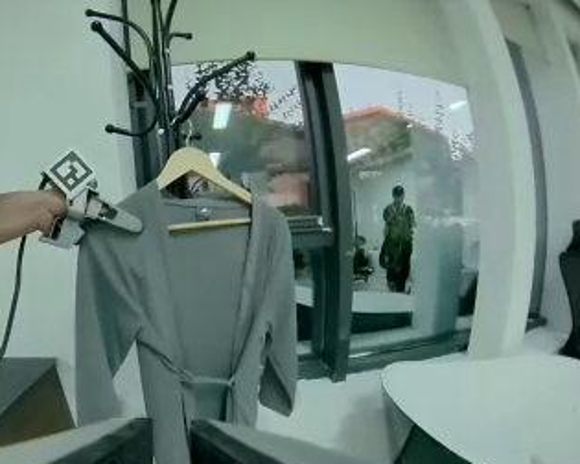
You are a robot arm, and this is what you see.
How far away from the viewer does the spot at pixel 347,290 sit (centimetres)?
Roughly 115.3 centimetres.
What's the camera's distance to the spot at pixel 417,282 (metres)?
Roughly 1.419 metres.
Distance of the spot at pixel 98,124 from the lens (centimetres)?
Roughly 68.7 centimetres.
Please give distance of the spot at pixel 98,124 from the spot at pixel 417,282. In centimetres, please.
Roughly 149.7 centimetres.
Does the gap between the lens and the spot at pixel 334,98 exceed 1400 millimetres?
Nope.
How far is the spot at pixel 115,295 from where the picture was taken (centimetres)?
Roughly 39.4 centimetres.
